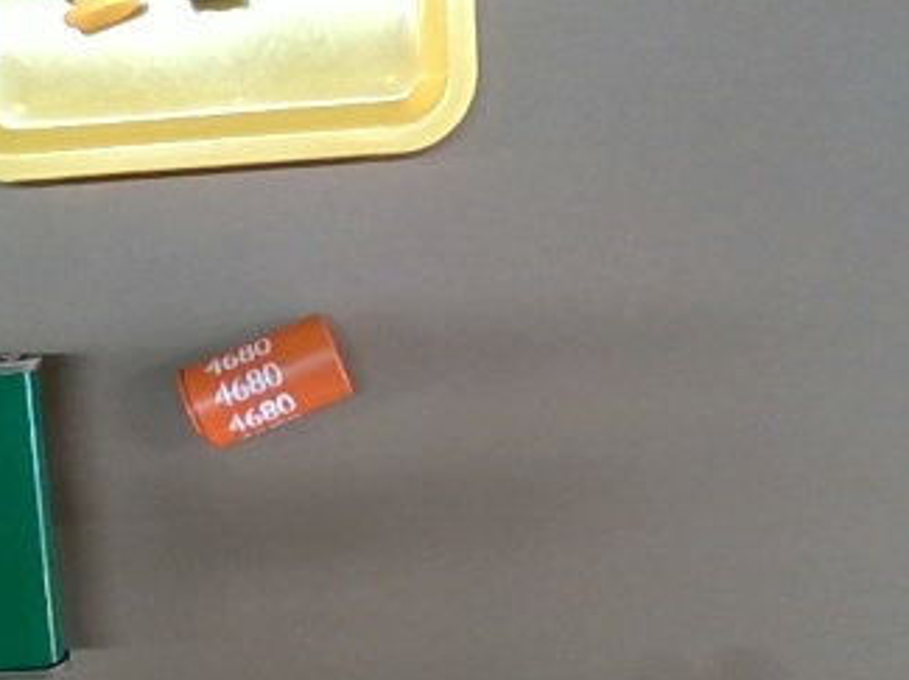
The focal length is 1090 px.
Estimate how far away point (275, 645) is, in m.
0.605
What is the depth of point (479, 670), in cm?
60.8
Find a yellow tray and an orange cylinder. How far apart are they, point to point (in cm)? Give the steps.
Yellow tray: at (348, 57), depth ≈ 53.7 cm
Orange cylinder: at (283, 376), depth ≈ 53.7 cm
Offset in the image plane ≈ 16.1 cm
Depth offset = 53.7 - 53.7 = 0.0 cm
Total distance = √(offset in the image plane² + depth offset²) = √(16.1² + 0.0²) = 16.1 cm
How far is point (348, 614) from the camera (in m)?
0.601
